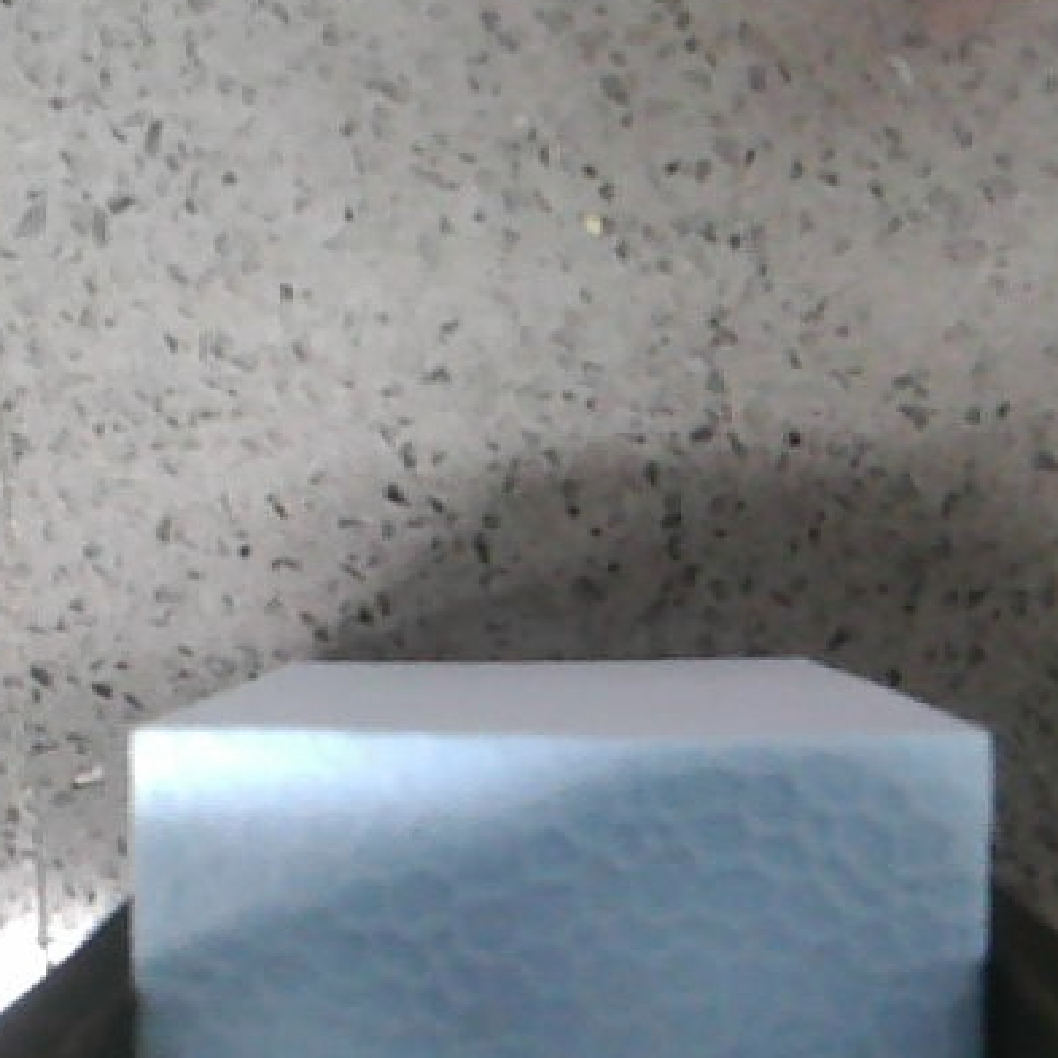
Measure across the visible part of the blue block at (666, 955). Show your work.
Real size ≈ 5.9 cm
Opposite edges: (135, 955), (983, 955)
Size in pixels = 983 - 135 = 848 px
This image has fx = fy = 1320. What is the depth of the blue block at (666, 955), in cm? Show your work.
Depth = focal length · real size / size in pixels = 1320 · 5.9 / 848 = 9.2 cm
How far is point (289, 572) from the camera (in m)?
0.152
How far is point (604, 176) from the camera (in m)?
0.152
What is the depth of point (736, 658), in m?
0.154
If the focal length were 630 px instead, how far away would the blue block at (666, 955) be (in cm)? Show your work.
Depth = focal length · real size / size in pixels = 630 · 5.9 / 848 = 4.4 cm
